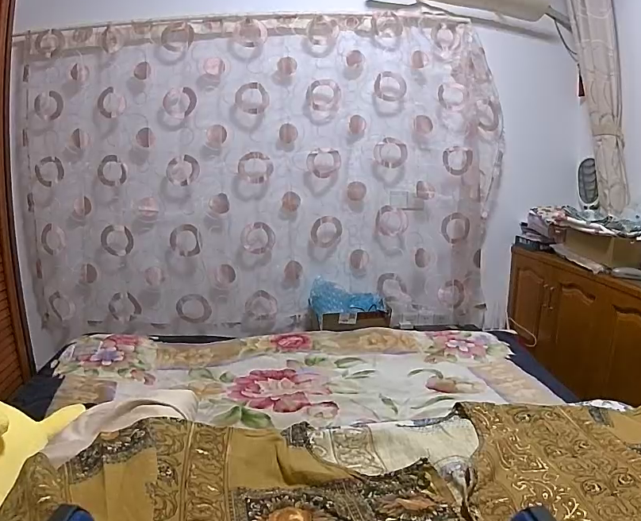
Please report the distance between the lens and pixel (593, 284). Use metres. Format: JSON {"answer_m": 1.738}
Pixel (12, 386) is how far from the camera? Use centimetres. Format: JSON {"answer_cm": 111.0}
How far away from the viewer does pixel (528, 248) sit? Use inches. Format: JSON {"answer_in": 89.5}
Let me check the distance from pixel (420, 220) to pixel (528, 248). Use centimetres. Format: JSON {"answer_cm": 56.1}
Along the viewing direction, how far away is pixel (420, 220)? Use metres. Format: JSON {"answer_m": 2.283}
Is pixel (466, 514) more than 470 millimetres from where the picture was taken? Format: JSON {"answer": false}
